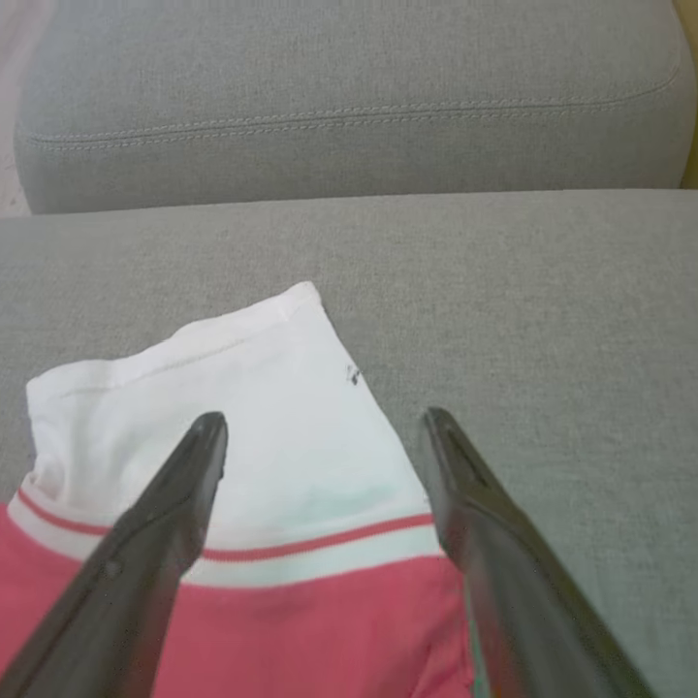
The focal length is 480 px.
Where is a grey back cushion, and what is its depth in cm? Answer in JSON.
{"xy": [354, 97], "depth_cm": 33.8}
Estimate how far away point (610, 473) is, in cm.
17.3
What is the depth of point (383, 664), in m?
0.15
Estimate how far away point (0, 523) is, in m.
0.18
